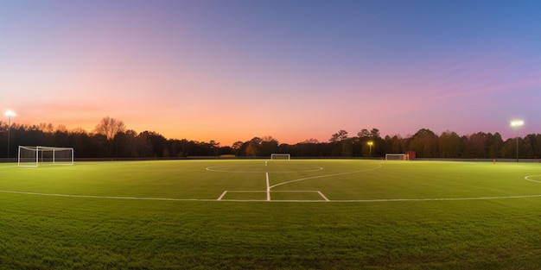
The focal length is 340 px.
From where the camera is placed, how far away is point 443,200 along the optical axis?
11.1 meters

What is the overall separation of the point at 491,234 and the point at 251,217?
16.7 feet

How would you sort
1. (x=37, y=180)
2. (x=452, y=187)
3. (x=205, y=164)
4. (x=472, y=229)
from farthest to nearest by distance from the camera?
1. (x=205, y=164)
2. (x=37, y=180)
3. (x=452, y=187)
4. (x=472, y=229)

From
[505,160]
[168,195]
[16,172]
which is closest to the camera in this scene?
[168,195]

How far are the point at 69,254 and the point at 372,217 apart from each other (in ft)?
20.9

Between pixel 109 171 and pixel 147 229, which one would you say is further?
pixel 109 171

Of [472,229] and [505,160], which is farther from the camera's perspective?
[505,160]

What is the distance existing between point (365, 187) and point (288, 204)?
626 centimetres

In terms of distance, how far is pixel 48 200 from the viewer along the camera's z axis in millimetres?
11125

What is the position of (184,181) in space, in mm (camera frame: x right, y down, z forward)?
(-4724, 2564, 18453)

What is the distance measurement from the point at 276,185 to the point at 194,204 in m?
6.75

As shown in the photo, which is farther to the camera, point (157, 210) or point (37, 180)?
point (37, 180)

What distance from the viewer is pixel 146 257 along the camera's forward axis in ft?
17.4

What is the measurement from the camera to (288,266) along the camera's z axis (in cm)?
493

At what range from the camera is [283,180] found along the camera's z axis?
19203mm

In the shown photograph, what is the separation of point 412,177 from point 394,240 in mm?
17290

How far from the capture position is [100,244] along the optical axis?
19.6ft

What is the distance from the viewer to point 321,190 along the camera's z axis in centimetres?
1432

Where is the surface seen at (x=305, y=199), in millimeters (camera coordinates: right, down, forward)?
(1190, 2204, 11422)

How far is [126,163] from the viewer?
57250 mm

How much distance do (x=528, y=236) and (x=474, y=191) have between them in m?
7.79

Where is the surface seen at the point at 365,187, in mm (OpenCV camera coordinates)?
(4373, 2414, 15383)

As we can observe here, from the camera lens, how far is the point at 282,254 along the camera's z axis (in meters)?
5.48
